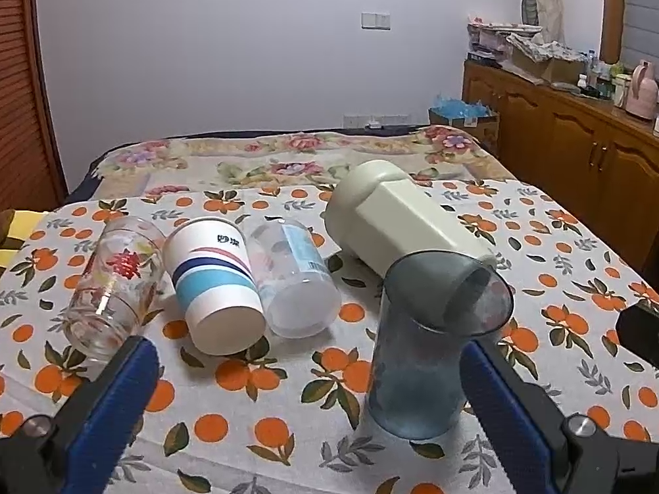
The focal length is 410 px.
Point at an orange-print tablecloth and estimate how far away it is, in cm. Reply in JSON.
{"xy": [248, 484], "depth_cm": 19.0}
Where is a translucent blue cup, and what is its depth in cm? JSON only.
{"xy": [429, 352], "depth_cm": 17.2}
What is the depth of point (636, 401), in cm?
21.6
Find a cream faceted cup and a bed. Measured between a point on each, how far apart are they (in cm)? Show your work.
Cream faceted cup: pixel (400, 221), depth ≈ 30.3 cm
Bed: pixel (288, 162), depth ≈ 128.7 cm
Difference across the image ≈ 25.4 cm
Depth difference = 128.7 - 30.3 = 98.4 cm
Total distance = √(difference across the image² + depth difference²) = √(25.4² + 98.4²) = 101.6 cm
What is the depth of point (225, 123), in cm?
221.6
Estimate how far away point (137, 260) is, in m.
0.28
